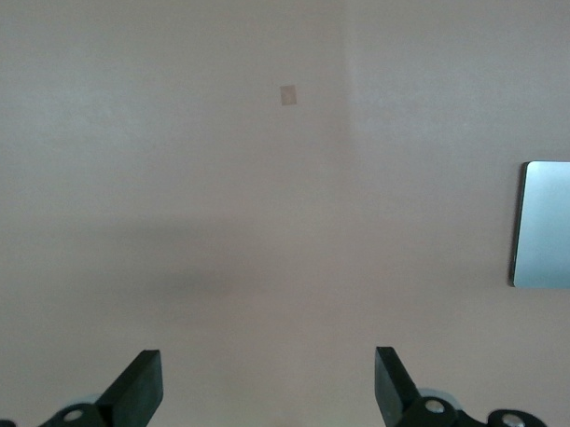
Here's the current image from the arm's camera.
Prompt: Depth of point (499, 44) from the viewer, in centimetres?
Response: 54.0

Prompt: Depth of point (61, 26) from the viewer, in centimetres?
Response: 56.9

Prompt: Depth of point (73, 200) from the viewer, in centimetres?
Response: 61.2

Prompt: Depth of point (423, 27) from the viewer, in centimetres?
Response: 54.2

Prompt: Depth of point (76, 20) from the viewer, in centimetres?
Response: 56.7

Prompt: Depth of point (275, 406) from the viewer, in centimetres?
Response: 65.4

